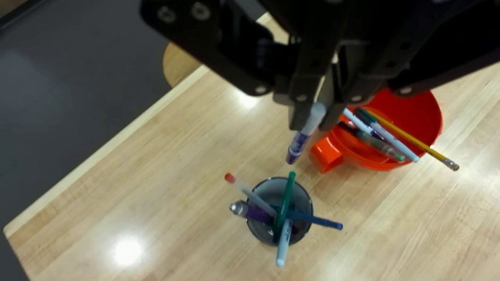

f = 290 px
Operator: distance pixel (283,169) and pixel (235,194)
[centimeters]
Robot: 7
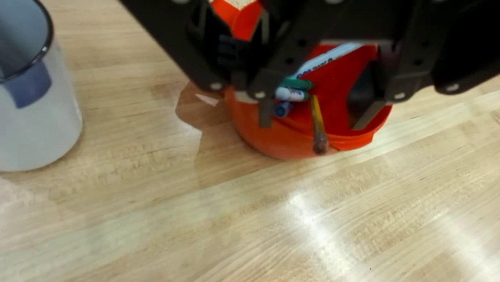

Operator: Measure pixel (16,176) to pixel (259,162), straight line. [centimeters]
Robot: 20
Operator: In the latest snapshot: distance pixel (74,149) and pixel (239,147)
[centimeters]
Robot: 14
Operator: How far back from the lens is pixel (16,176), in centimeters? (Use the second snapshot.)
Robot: 22
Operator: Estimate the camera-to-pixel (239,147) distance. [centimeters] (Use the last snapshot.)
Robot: 28
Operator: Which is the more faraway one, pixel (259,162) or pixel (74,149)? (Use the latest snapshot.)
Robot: pixel (259,162)
